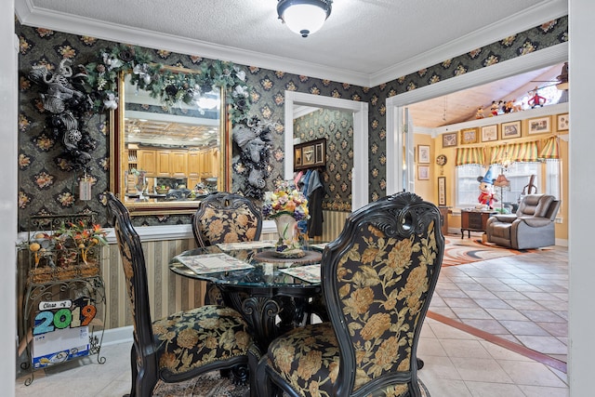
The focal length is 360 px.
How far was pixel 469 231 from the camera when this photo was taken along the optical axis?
837 cm

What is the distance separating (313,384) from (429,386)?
1.15 metres

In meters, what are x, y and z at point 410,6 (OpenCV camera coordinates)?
(0.81, -1.38, 2.57)

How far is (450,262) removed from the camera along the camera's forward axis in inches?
223

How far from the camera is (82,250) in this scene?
2434 mm

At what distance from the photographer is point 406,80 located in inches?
147

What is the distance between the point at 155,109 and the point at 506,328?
11.4 feet

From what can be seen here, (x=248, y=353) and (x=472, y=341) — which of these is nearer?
(x=248, y=353)

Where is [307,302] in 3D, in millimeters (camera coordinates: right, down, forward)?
(60, 643, 2205)

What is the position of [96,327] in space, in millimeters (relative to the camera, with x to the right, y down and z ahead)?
(-1525, 979, 2707)

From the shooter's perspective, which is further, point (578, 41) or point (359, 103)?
point (359, 103)

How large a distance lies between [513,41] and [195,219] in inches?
113

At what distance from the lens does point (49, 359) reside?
7.29ft

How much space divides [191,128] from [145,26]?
0.86 m

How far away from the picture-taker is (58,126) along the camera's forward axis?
259 cm

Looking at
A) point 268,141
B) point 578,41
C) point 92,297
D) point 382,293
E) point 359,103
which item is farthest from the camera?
point 359,103

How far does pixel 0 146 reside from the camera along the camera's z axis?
12.3 inches

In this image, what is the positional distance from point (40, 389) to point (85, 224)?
3.74 feet

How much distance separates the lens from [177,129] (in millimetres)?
3080

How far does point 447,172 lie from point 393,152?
21.1 feet

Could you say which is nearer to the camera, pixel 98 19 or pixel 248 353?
pixel 248 353

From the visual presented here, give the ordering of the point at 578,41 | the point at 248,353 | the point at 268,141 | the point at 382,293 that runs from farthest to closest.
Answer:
the point at 268,141, the point at 248,353, the point at 382,293, the point at 578,41

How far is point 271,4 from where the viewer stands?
8.29ft
